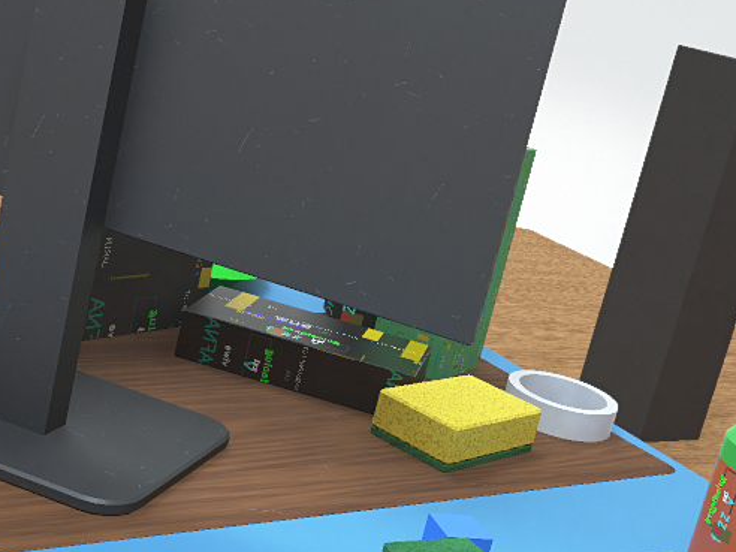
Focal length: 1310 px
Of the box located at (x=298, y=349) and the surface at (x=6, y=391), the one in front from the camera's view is the surface at (x=6, y=391).
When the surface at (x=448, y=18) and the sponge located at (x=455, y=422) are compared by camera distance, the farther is the sponge located at (x=455, y=422).
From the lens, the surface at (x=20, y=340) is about 78.5 centimeters away.
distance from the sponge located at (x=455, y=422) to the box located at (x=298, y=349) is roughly 14.7 centimeters
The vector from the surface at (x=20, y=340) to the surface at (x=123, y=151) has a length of 12.9 centimeters.
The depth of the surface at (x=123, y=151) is 77.3 centimeters.
